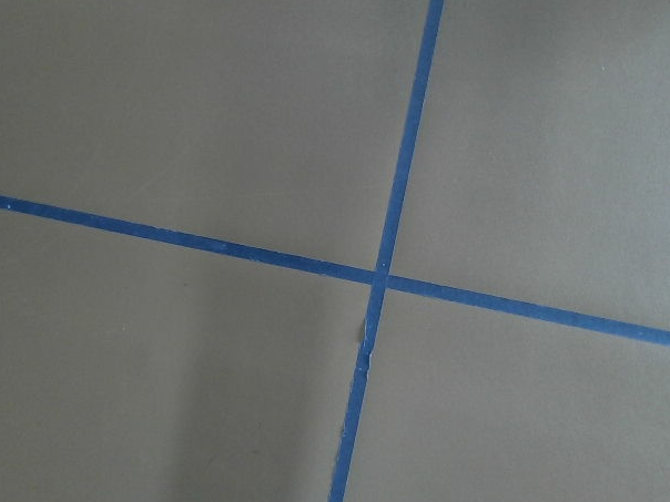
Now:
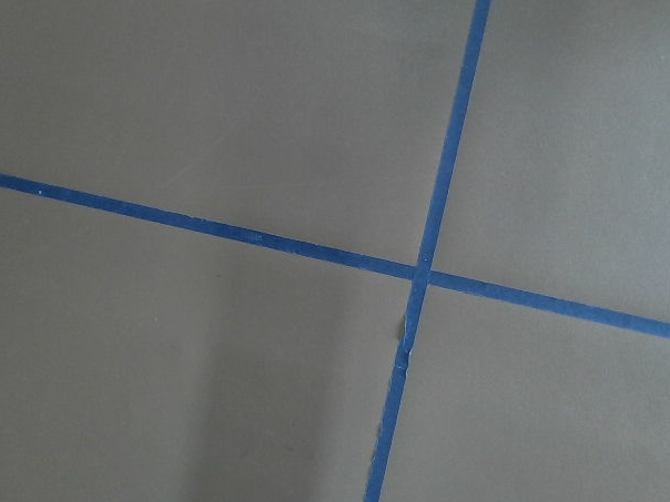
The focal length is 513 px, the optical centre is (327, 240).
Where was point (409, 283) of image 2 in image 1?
[369, 287]
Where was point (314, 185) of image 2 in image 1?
[275, 195]
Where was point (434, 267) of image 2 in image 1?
[392, 272]
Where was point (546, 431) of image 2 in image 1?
[502, 427]
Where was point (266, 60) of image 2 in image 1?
[227, 75]
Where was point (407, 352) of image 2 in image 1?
[368, 355]
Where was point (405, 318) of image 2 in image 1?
[365, 321]
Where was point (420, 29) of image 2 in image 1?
[374, 44]
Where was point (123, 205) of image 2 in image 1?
[90, 218]
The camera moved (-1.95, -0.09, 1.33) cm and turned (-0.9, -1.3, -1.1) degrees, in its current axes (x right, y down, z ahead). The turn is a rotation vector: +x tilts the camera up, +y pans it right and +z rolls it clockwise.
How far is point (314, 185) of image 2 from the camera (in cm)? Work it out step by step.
Same point in image 1: (275, 195)
Lens distortion: small
Corrected for the turn = (275, 195) rotated by (0.9, 1.3, 1.1) degrees = (288, 186)
Parallax in x = 288 - 314 = -26 px
Pixels from centre = 288 - 327 = -39 px
Depth = (focal length * move right - pixels from centre * move ahead) / parallax = (513 * (-1.95) - (-39) * 1.33) / (-26) = (-1000.35 - (-51.87)) / (-26) = -948.48 / (-26) = 36.5 cm
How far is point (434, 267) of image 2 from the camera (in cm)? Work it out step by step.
Same point in image 1: (392, 272)
Lens distortion: small
Corrected for the turn = (392, 272) rotated by (0.9, 1.3, 1.1) degrees = (403, 265)
Parallax in x = 403 - 434 = -31 px
Pixels from centre = 403 - 327 = 76 px
Depth = (focal length * move right - pixels from centre * move ahead) / parallax = (513 * (-1.95) - 76 * 1.33) / (-31) = (-1000.35 - 101.08) / (-31) = -1101.43 / (-31) = 35.5 cm
